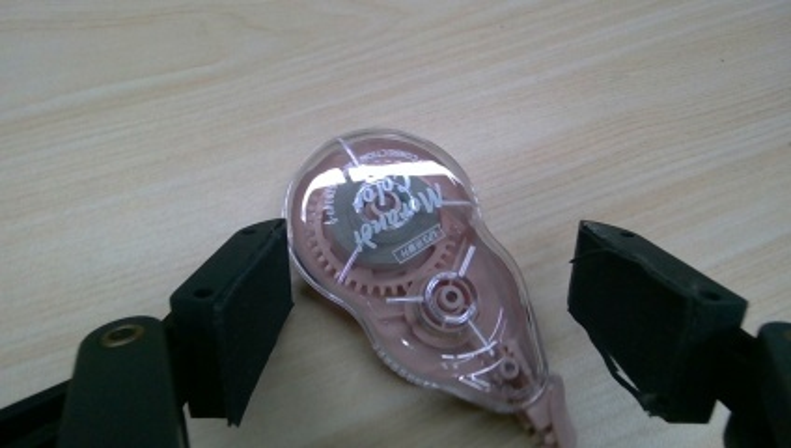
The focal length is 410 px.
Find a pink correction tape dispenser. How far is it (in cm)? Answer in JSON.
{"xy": [416, 280], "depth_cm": 9.1}
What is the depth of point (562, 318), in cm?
11.3
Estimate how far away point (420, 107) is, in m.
0.141
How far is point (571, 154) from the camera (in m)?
0.138
